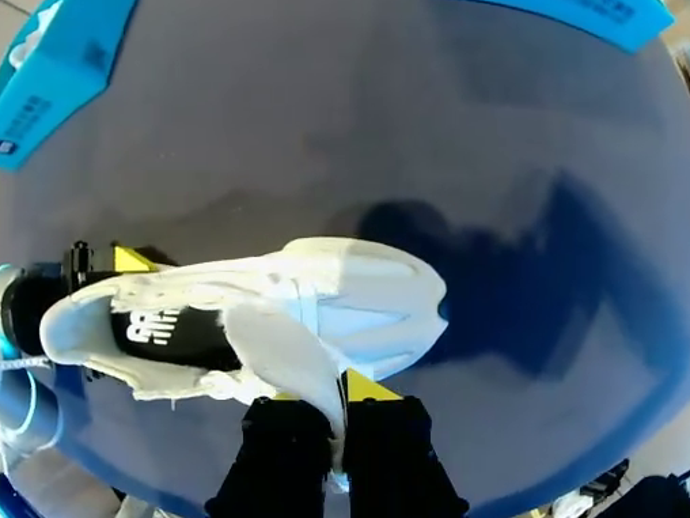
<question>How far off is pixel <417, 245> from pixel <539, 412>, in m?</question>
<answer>about 0.220 m</answer>
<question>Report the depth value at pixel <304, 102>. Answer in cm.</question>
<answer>about 21.1 cm</answer>
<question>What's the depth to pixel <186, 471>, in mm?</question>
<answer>about 242 mm</answer>
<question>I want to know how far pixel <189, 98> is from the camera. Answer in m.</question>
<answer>about 0.217 m</answer>
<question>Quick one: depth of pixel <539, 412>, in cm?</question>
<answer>about 21.0 cm</answer>
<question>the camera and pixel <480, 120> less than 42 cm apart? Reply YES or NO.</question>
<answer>YES</answer>
